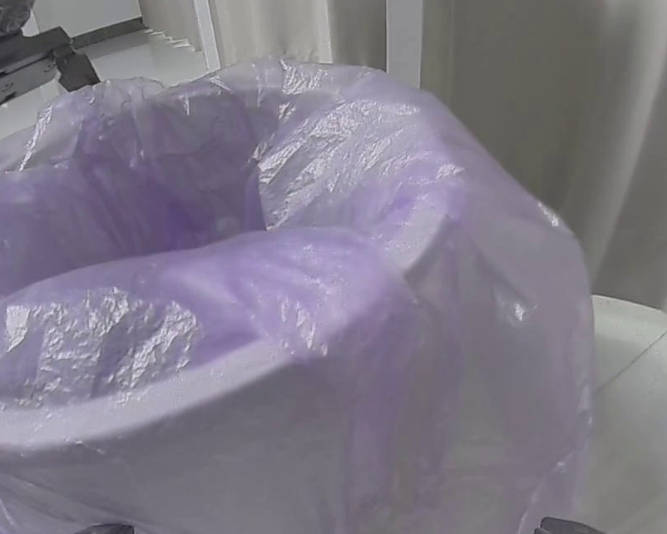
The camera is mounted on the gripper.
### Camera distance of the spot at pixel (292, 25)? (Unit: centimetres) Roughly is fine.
Roughly 83 cm.

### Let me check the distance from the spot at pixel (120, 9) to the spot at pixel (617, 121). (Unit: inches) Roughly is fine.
Close to 113 in.

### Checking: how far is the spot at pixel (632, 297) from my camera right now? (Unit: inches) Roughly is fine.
Maybe 15 in.

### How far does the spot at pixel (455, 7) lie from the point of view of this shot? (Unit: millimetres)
Depth: 426 mm.

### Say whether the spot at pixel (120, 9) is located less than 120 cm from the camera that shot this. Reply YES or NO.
NO

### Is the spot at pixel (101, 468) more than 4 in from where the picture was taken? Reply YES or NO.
NO

